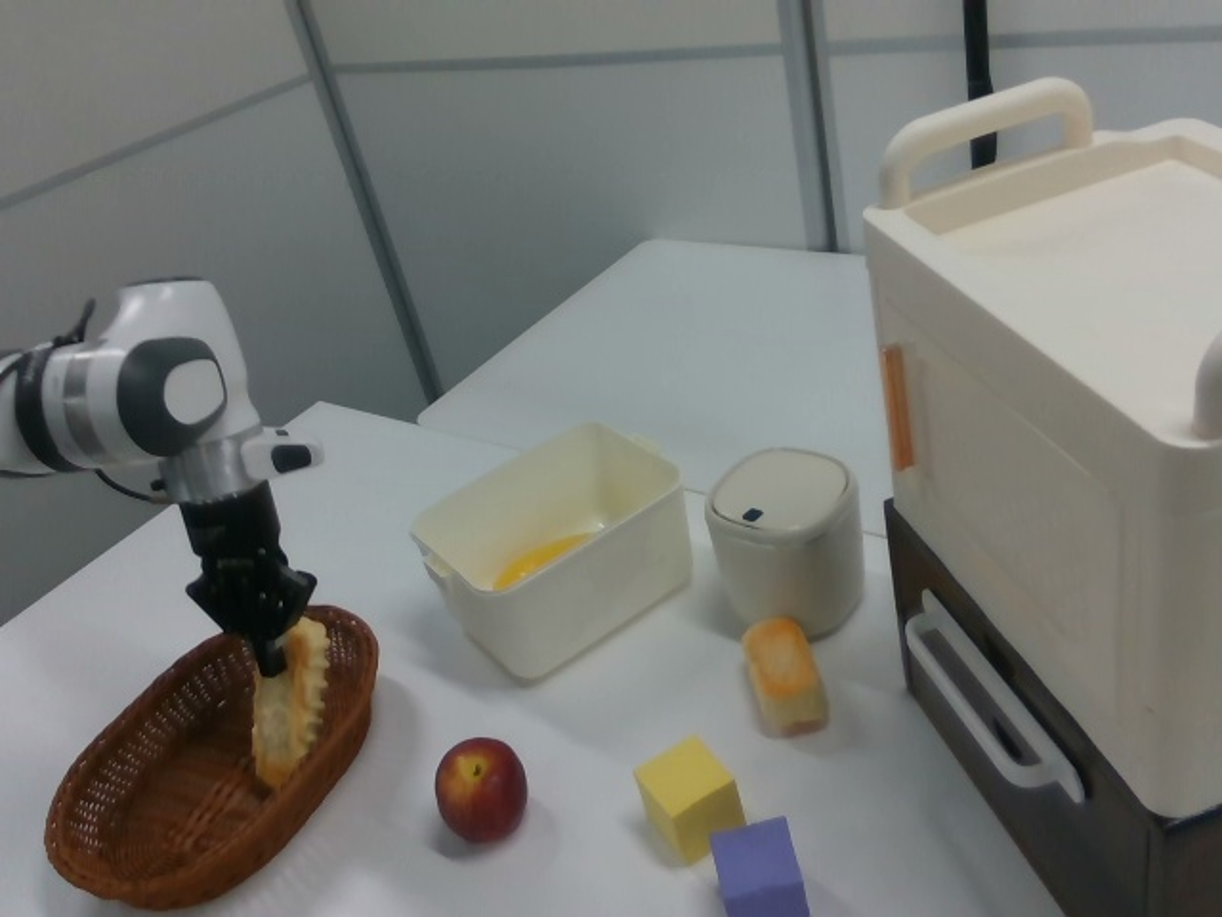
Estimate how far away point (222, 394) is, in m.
0.917
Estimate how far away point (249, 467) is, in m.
0.965
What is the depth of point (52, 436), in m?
0.854
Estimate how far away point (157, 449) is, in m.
0.862
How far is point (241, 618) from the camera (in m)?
1.025
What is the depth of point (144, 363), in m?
0.848
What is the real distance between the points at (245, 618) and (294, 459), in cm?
15.6
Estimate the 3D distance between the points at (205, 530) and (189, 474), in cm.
5.3
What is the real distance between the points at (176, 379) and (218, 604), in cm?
26.3
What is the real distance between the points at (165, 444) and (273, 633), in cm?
23.0
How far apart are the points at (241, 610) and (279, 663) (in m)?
0.061
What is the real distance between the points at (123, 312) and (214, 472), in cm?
14.6
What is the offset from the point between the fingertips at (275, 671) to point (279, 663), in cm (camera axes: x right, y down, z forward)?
0.8, -0.9, -1.4
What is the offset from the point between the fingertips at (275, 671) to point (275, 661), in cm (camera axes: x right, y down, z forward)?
0.4, -1.1, -1.5
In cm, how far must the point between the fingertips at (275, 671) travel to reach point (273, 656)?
2.3
